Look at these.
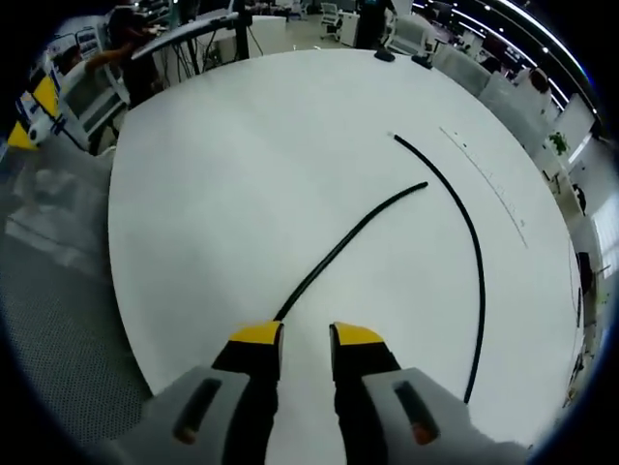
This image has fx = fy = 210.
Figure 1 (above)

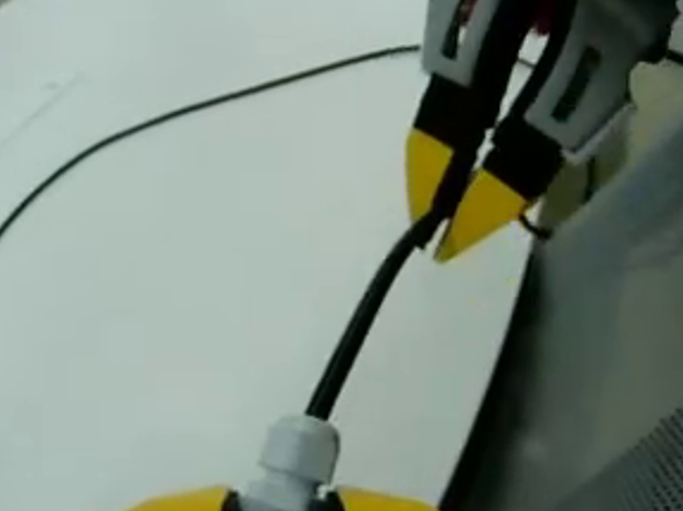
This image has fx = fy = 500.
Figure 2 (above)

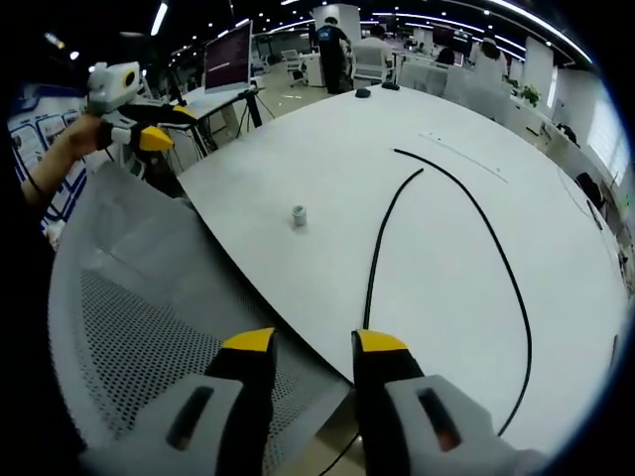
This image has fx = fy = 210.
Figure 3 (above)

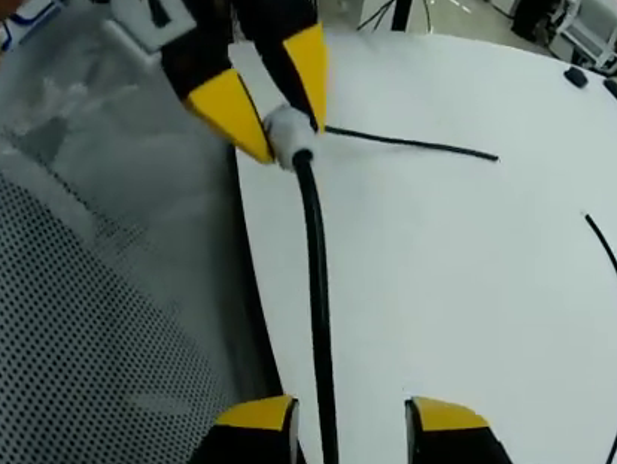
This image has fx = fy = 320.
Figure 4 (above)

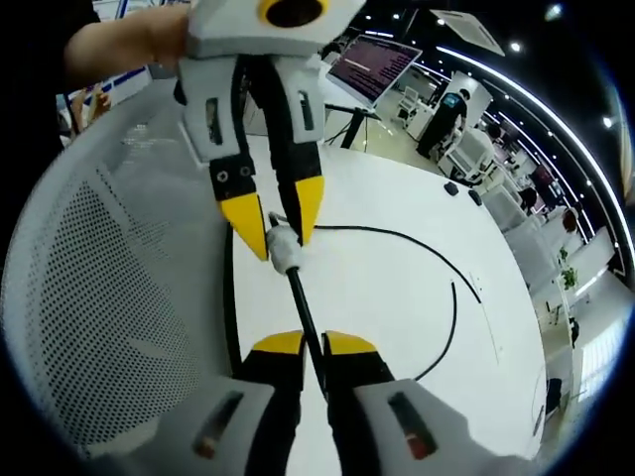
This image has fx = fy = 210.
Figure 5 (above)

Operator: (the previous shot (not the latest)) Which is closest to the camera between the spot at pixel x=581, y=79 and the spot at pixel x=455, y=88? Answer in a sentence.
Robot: The spot at pixel x=455, y=88 is the nearer one.
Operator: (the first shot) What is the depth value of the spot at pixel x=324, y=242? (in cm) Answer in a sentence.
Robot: That's 18.6 cm.
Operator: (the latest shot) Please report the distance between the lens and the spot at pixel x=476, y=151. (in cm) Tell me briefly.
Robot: Maybe 174.2 cm.
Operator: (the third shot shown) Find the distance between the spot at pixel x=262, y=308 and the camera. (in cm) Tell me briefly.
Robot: About 27.7 cm from the camera.
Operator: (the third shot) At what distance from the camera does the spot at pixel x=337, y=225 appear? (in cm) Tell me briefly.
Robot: 32.8 cm from the camera.
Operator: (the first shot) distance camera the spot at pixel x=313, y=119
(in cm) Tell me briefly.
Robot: Estimated at 25.9 cm.
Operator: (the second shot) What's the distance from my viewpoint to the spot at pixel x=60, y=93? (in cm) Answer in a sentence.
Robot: I'd estimate 54.8 cm.
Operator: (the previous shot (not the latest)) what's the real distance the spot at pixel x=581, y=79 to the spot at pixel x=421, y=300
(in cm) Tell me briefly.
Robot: Somewhere around 74.4 cm.
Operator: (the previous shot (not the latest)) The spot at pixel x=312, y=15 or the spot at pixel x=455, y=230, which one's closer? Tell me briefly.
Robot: Closer: the spot at pixel x=312, y=15
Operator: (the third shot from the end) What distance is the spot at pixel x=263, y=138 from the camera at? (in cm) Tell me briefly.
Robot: Around 55.1 cm.
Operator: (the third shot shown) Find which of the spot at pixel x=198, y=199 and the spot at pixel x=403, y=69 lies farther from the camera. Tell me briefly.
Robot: The spot at pixel x=403, y=69.
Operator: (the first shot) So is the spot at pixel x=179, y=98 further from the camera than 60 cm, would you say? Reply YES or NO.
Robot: NO
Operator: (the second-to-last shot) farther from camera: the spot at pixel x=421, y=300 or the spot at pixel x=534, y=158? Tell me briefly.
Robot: Looks like the spot at pixel x=534, y=158.
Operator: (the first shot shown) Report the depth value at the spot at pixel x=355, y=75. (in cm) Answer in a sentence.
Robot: It's about 35.1 cm away.
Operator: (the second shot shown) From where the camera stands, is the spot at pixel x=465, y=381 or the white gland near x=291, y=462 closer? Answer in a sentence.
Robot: That would be the white gland near x=291, y=462.
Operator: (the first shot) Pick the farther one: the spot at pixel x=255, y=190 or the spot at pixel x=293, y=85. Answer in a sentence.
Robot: The spot at pixel x=293, y=85, it's more distant.
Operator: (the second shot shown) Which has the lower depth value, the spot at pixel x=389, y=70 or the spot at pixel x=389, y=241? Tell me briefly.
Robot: Looks like the spot at pixel x=389, y=241.
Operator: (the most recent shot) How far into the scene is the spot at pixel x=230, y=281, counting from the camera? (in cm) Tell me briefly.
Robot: About 28.3 cm.
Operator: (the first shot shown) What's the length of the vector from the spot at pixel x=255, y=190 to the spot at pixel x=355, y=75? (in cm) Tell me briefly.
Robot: Estimated: 38.3 cm.
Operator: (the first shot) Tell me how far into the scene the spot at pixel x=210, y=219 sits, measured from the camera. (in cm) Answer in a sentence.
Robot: I'd estimate 18.7 cm.
